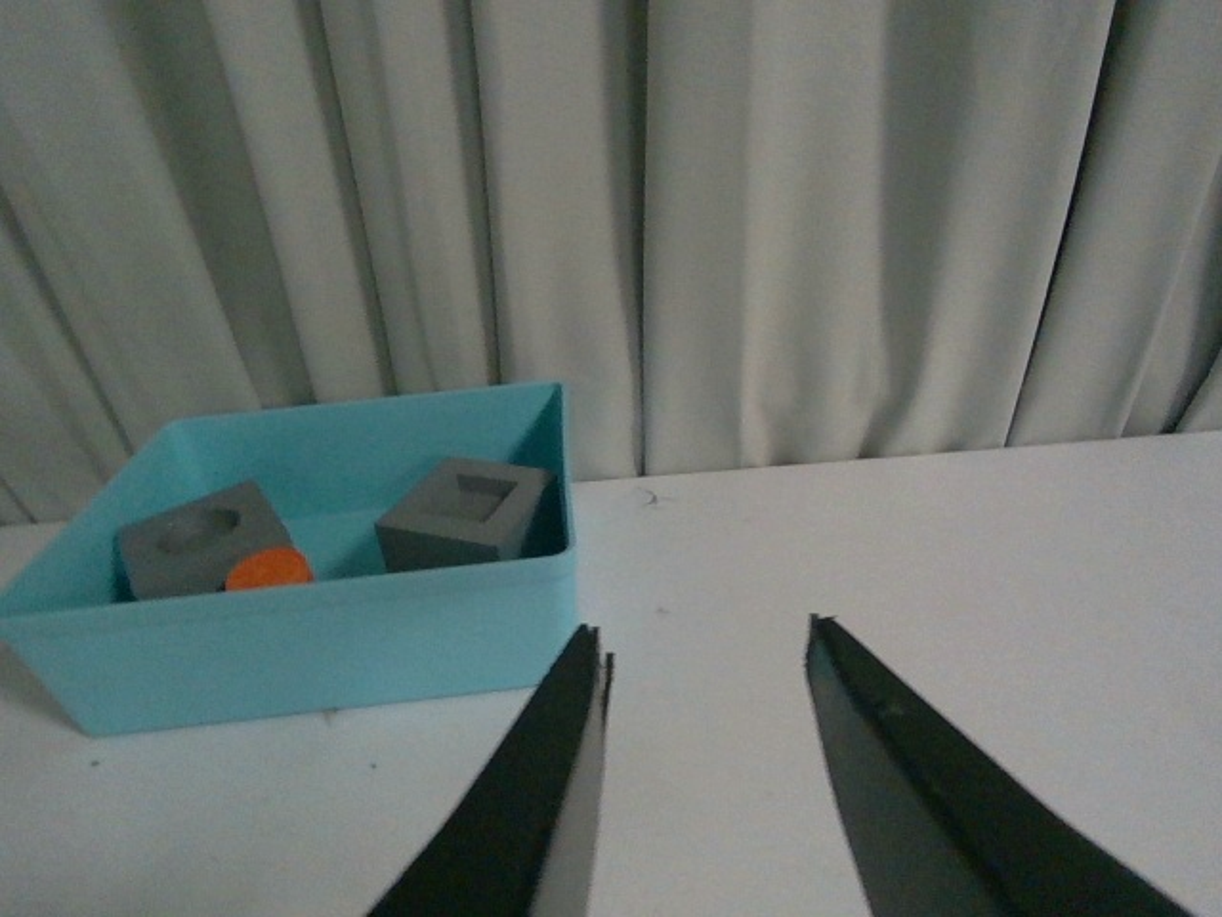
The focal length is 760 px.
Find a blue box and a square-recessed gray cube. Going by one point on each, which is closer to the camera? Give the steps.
Blue box: pixel (367, 635), depth ~ 42.5 cm
Square-recessed gray cube: pixel (468, 514), depth ~ 50.7 cm
Depths: 42.5 < 50.7
Closer to the camera: blue box
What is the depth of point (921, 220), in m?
0.561
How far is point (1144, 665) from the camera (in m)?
0.455
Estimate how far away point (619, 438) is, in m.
0.655
